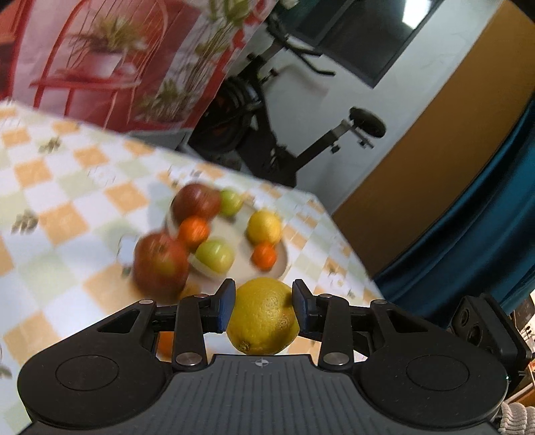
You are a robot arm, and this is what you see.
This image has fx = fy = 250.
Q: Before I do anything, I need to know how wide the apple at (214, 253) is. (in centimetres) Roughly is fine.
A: Just about 4 cm.
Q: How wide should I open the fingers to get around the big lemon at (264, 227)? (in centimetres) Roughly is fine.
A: 5 cm, roughly.
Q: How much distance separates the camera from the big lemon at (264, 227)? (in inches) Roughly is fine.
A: Close to 15 in.
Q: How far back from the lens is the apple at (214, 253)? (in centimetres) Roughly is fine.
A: 29 cm, roughly.
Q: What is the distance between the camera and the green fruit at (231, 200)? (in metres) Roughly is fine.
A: 0.39 m or so.
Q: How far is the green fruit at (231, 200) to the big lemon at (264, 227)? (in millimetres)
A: Roughly 69 mm in a straight line.
